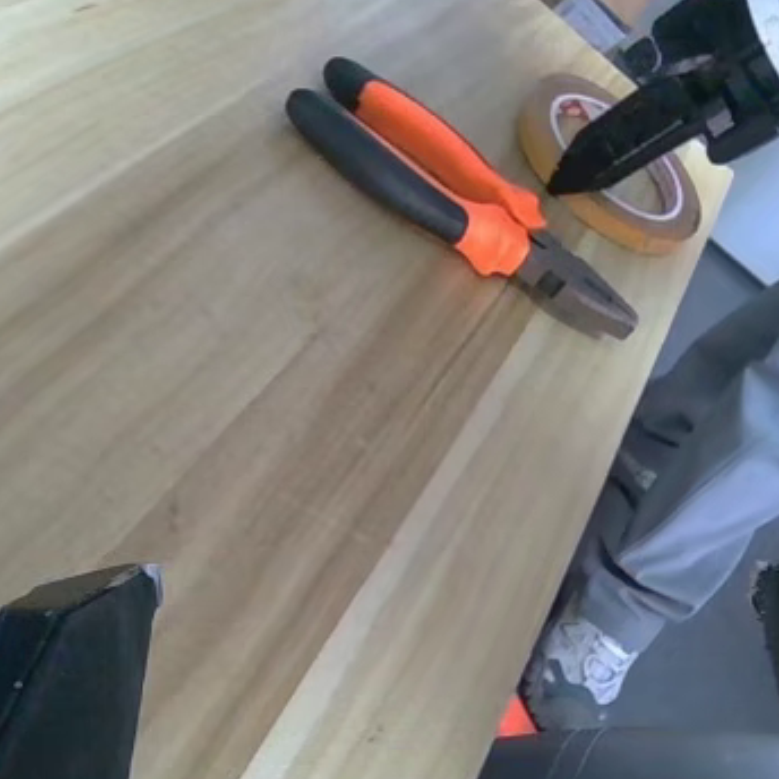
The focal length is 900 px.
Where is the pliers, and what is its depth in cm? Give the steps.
Pixel: (449, 191)
Edges: (312, 91), (635, 320)
Apparent size = sqrt((635 - 312)^2 + (320 - 91)^2) = 396 px
Real size: about 15.2 cm
Depth = focal length * real size / apparent size = 900 * 15.2 / 396 = 34.5 cm
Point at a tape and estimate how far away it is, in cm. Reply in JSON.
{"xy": [646, 213], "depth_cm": 40.7}
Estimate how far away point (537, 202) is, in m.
0.357
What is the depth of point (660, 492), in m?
0.970
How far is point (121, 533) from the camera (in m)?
0.224
